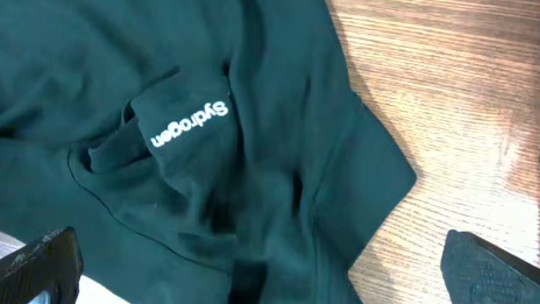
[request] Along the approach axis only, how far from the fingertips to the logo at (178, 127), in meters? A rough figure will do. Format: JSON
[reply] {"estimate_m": 0.16}
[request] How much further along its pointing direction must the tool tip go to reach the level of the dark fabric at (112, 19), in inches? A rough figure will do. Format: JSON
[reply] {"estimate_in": 10}
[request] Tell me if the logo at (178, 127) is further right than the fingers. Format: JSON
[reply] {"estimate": false}
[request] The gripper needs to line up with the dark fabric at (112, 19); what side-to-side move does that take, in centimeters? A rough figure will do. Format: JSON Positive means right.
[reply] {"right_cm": -13}
